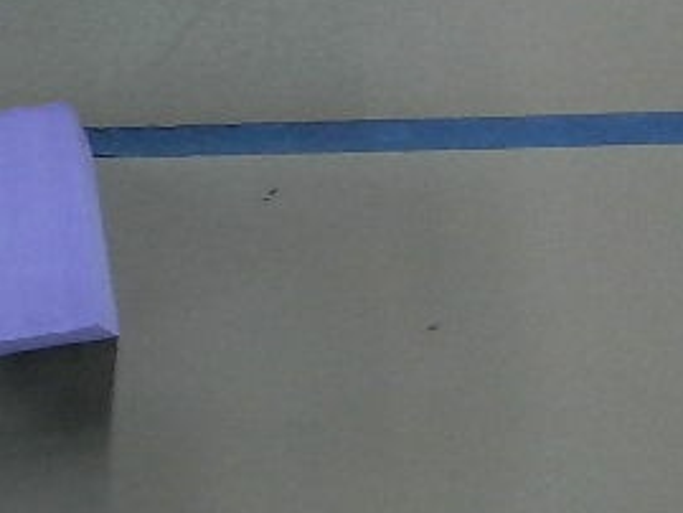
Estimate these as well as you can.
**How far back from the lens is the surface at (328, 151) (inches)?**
around 14.5 inches

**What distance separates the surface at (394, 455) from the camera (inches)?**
around 14.2 inches

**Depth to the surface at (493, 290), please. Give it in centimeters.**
around 36.9 centimeters

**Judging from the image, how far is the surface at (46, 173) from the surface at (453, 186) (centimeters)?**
around 13.2 centimeters

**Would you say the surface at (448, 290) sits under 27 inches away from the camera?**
yes

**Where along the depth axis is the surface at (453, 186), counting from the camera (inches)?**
around 14.6 inches

